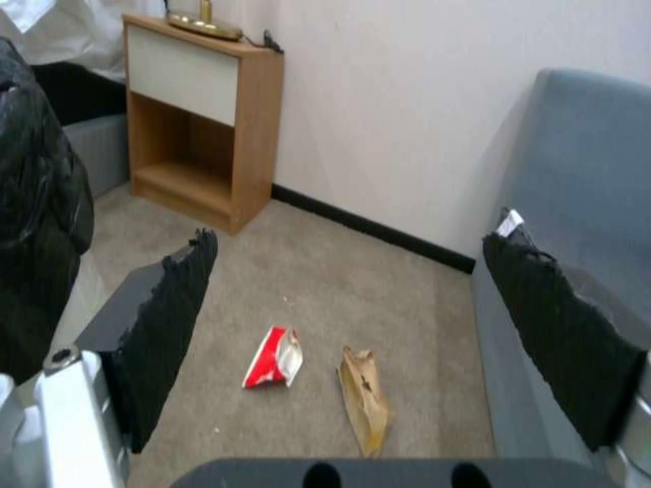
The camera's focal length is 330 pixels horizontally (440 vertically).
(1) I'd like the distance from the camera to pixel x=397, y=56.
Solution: ~1113 mm
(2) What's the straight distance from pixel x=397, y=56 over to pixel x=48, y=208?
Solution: ~1054 mm
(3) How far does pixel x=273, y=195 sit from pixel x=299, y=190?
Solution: ~113 mm
